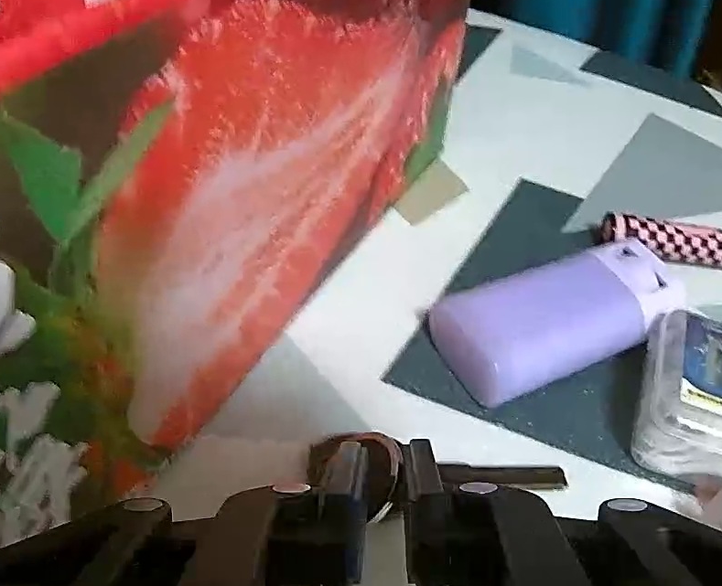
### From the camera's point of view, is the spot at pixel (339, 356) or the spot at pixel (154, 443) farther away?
The spot at pixel (339, 356), it's more distant.

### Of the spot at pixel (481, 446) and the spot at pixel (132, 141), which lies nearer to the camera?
The closer one is the spot at pixel (132, 141).

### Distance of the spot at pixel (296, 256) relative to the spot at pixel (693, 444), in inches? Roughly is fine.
~5 inches

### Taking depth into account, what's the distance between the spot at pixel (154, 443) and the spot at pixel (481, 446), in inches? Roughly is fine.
I'd say 4 inches.

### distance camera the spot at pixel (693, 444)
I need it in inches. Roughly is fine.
Somewhere near 7 inches.

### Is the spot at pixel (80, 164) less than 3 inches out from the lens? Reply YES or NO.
NO

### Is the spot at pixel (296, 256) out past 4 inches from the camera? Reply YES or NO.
YES

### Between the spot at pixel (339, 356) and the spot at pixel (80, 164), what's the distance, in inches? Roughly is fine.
About 5 inches.

